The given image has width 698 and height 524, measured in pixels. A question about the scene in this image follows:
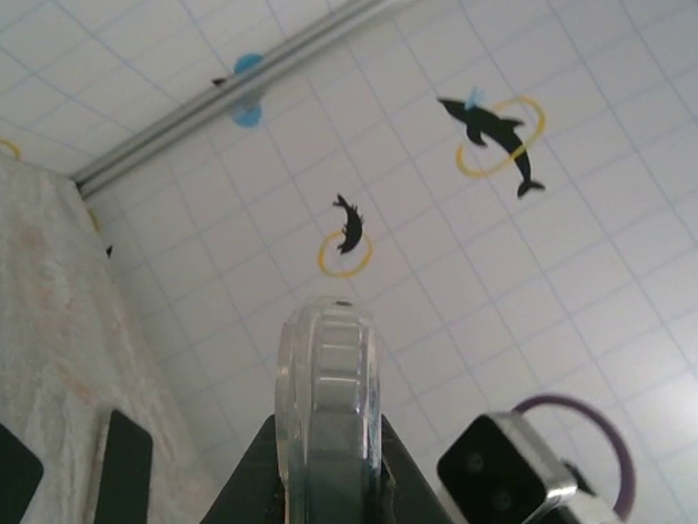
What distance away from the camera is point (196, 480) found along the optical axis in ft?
2.181

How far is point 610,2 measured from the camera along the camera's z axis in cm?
74.8

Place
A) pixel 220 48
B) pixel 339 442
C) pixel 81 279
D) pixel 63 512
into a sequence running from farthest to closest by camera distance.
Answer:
pixel 220 48 > pixel 81 279 > pixel 63 512 > pixel 339 442

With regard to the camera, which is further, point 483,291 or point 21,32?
point 483,291

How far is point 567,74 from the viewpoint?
0.750 meters

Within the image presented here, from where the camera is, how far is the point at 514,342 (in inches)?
29.18

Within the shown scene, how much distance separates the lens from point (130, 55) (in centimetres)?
62.2

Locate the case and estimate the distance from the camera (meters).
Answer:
(322,377), 0.075 meters

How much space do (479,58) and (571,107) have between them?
0.143 m

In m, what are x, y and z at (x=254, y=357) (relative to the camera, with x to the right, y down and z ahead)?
(-0.138, 0.139, 0.778)

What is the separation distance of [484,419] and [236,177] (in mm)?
637

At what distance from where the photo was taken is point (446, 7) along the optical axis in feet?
2.532

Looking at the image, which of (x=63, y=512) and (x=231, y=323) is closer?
(x=63, y=512)

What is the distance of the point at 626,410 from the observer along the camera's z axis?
722 millimetres

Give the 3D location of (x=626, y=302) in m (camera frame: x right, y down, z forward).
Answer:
(0.365, 0.053, 0.729)

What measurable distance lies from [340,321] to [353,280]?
2.261ft

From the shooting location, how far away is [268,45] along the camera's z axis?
0.753 meters

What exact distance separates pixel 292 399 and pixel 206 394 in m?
0.755
